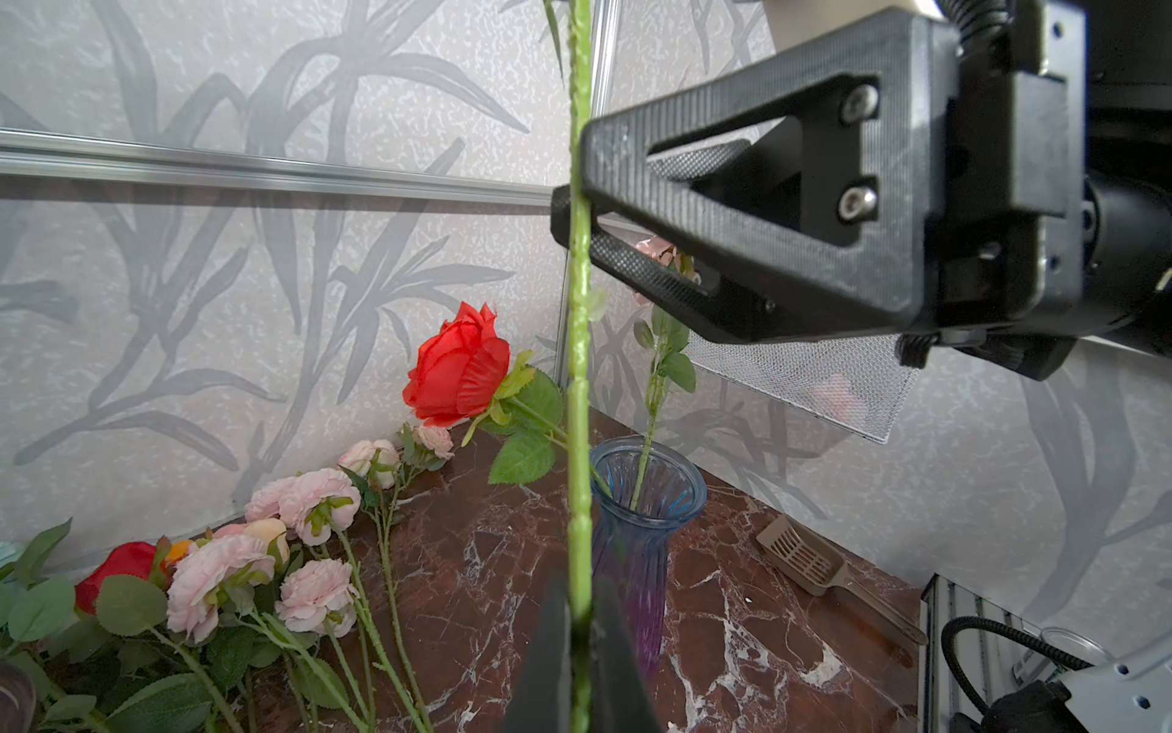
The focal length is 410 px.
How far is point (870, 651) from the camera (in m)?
0.48
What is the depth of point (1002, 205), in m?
0.08
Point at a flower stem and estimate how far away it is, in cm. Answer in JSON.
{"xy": [185, 655], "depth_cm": 32.0}
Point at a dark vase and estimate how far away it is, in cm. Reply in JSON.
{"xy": [632, 532], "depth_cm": 31.8}
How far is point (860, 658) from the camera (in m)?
0.47
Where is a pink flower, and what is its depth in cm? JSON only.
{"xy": [315, 606], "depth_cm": 38.3}
